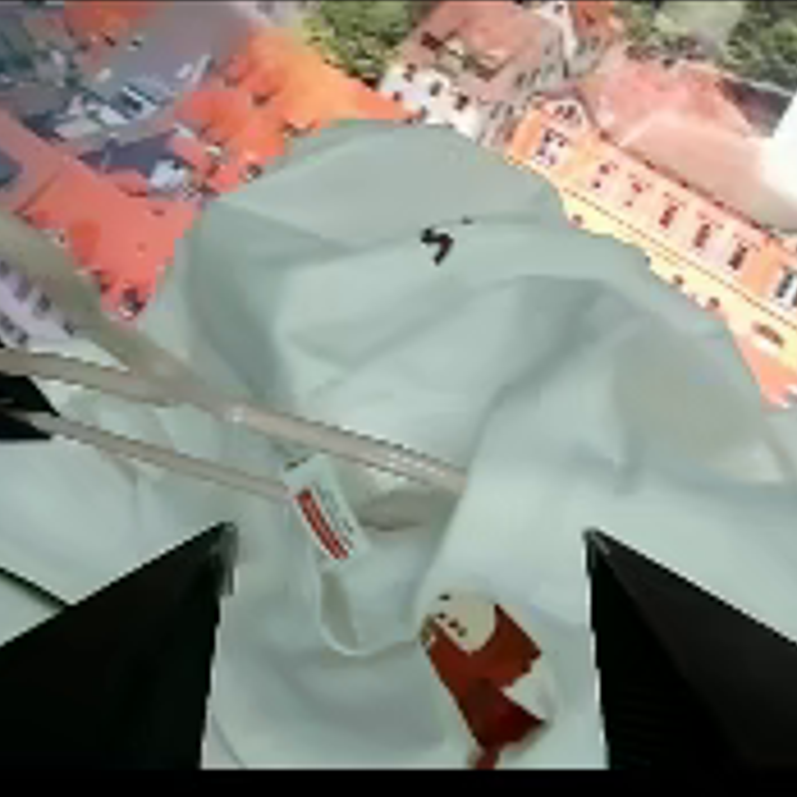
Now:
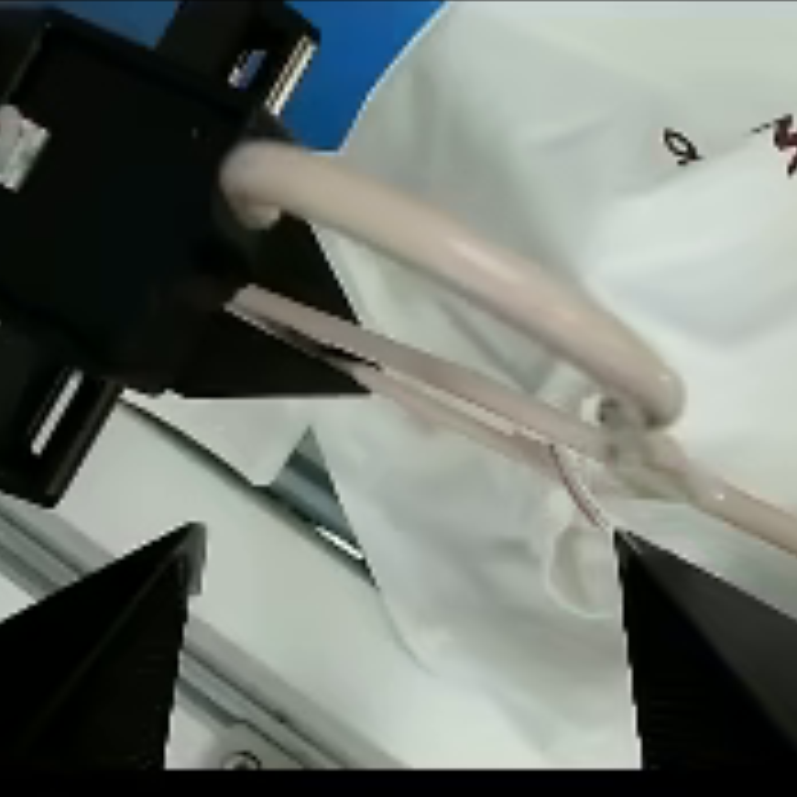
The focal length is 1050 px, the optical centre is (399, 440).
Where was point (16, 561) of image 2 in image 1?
out of view
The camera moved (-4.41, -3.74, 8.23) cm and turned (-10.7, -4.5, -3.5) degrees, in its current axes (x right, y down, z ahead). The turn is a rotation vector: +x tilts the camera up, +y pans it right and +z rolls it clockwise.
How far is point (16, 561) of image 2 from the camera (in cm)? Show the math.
Same point in image 1: out of view, so can't triangulate
Depth by eye: about 53.2 cm
